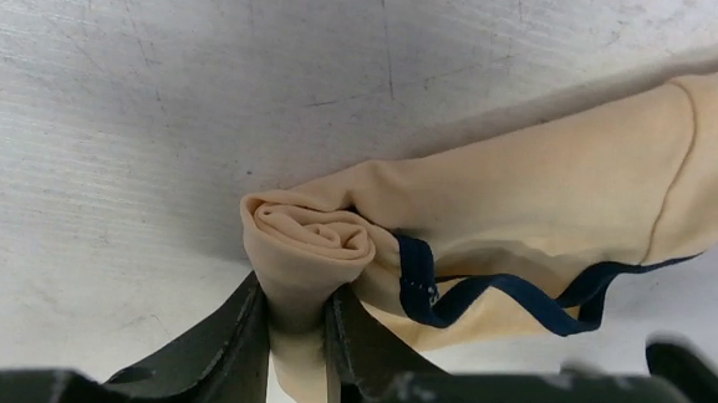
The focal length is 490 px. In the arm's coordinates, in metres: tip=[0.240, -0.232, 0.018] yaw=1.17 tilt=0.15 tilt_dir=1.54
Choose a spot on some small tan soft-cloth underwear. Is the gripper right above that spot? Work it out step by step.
Small tan soft-cloth underwear: pixel (609, 184)
Spot straight below the gripper: (300, 277)
Offset right in the image ≈ 0.079 m
Offset up in the image ≈ 0.037 m
Image right, in the arm's axes = (cos(yaw), sin(yaw)) = (cos(1.17), sin(1.17)) = (0.390, 0.921)
Image up, in the arm's axes = (-sin(yaw), cos(yaw)) = (-0.921, 0.390)
Move = offset right × image right + offset up × image up = 0.079 × (0.390, 0.921) + 0.037 × (-0.921, 0.390) = (-0.003, 0.087) m
Goal = tip + move = (0.240, -0.232) + (-0.003, 0.087) = (0.237, -0.145) m
Length of the move = √((-0.003)² + 0.087²) = 0.087 m
Lined up (within 0.02 m)? 0.087 ≥ 0.02, so no
